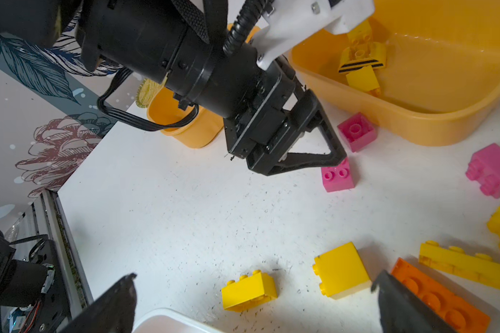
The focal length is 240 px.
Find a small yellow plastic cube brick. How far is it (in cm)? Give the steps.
Position in the image: (339, 267)
Endpoints: (322, 281), (362, 263)
Span in pixels = √((362 - 322)² + (281 - 263)²) = 44 px
Real span ≈ 3.8 cm
Distance = focal length × real span / span in pixels = 240 × 3.8 / 44 = 20.7 cm
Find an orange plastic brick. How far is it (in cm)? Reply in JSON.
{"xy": [464, 317], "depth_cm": 17.8}
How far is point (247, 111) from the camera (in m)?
0.176
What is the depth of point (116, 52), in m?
0.145
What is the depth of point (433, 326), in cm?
6.7
